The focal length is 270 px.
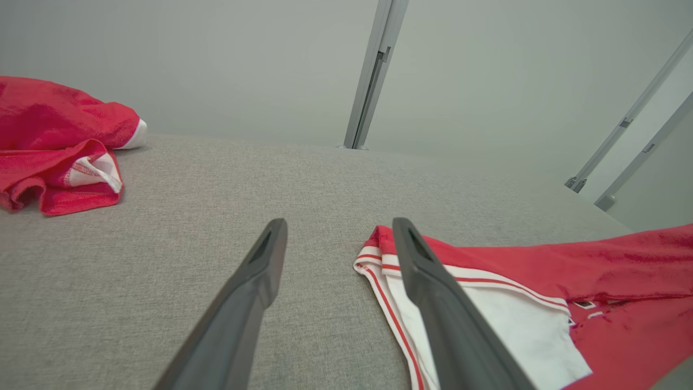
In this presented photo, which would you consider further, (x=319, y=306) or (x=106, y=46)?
(x=106, y=46)

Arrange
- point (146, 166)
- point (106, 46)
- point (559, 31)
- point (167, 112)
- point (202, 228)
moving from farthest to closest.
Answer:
point (559, 31)
point (167, 112)
point (106, 46)
point (146, 166)
point (202, 228)

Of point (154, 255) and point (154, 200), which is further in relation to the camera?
point (154, 200)

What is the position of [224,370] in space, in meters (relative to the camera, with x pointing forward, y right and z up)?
(0.058, -0.027, -0.040)

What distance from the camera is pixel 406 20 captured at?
0.618m

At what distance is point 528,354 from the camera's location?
19.0 cm

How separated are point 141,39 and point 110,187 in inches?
17.44

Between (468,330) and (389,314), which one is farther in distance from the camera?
(389,314)

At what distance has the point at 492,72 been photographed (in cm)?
73.7

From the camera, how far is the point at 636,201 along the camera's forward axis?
88.1 centimetres

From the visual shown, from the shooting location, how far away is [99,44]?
49.4cm

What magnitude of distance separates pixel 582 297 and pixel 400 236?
0.886 ft

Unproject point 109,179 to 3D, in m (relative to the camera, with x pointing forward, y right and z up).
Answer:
(0.221, -0.201, 0.009)

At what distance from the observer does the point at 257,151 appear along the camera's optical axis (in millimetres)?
373

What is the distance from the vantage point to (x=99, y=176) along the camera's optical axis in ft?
0.744

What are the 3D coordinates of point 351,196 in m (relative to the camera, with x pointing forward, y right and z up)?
(0.318, 0.007, -0.009)

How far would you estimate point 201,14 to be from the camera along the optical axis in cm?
51.3

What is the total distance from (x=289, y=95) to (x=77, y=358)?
0.603 meters

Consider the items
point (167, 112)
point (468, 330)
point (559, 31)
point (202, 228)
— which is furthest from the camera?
point (559, 31)

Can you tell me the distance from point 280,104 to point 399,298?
1.880ft

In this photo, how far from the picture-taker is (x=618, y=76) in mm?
823

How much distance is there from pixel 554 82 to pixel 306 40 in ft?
2.454

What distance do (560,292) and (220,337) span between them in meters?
0.290
